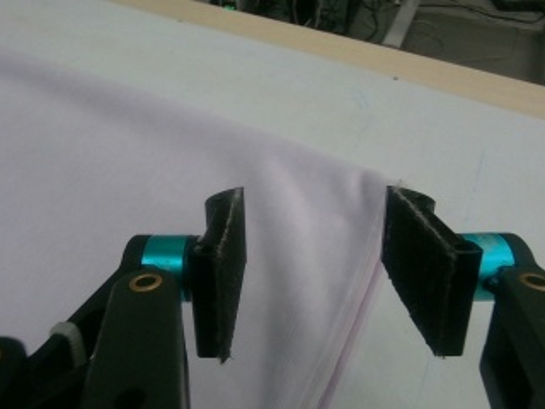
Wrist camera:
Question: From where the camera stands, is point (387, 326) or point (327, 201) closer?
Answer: Point (387, 326)

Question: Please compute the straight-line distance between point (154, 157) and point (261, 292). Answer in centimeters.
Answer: 11 centimeters

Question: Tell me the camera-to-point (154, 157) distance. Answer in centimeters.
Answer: 22 centimeters

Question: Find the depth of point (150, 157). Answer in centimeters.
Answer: 22 centimeters

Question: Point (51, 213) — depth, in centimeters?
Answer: 20 centimeters

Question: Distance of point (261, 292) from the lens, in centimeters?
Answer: 17 centimeters

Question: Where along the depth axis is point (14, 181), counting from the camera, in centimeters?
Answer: 22 centimeters

